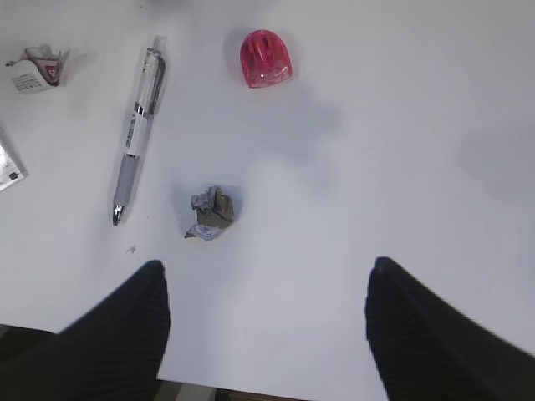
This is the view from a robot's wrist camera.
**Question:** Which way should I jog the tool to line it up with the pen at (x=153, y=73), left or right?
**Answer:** left

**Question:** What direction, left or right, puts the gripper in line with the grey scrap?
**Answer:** left

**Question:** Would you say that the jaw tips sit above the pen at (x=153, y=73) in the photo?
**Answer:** no

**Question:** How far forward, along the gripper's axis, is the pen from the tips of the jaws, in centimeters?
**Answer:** about 22.9 centimetres

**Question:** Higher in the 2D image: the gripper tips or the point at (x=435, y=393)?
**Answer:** the gripper tips

